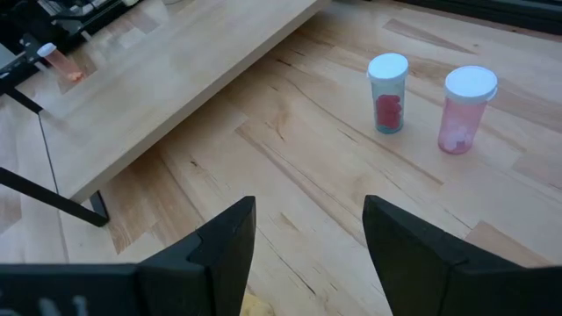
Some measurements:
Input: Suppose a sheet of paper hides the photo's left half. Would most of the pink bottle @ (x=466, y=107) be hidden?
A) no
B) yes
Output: A
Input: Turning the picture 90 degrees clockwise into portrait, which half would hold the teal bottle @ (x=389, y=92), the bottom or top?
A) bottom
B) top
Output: A
